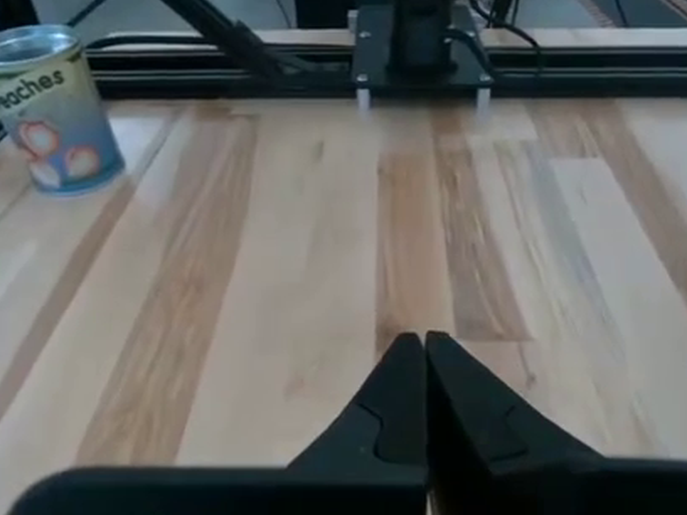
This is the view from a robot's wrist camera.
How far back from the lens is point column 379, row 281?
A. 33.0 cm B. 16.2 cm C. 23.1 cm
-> A. 33.0 cm
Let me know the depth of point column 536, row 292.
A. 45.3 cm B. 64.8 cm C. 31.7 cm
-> C. 31.7 cm
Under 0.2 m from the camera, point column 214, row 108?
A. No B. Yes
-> A. No
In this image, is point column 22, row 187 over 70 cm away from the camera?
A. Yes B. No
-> B. No
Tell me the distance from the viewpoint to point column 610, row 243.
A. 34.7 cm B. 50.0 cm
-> A. 34.7 cm
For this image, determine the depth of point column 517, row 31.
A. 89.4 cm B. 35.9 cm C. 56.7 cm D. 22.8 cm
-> C. 56.7 cm
